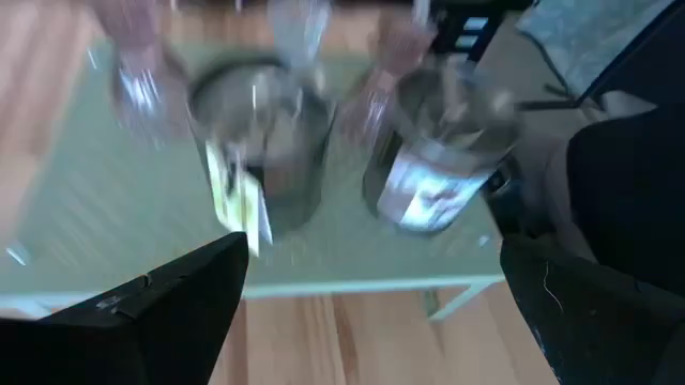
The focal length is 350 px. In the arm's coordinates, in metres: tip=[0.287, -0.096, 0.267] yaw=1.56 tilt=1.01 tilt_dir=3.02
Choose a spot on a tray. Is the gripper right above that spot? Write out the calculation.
Tray: pixel (127, 246)
Spot straight below the gripper: below the picture
Offset right in the picture ≈ -0.125 m
Offset up in the picture ≈ 0.049 m
Picture right, in the arm's axes = (cos(yaw), sin(yaw)) = (cos(1.56), sin(1.56)) = (0.011, 1.000)
Picture up, in the arm's axes = (-sin(yaw), cos(yaw)) = (-1.000, 0.011)
Move = offset right × picture right + offset up × picture up = -0.125 × (0.011, 1.000) + 0.049 × (-1.000, 0.011) = (-0.050, -0.124) m
Target = tip + move = (0.287, -0.096) + (-0.050, -0.124) = (0.237, -0.220) m
Distance to move = √((-0.050)² + (-0.124)²) = 0.134 m
Lined up (within 0.02 m)? 0.134 ≥ 0.02, so no
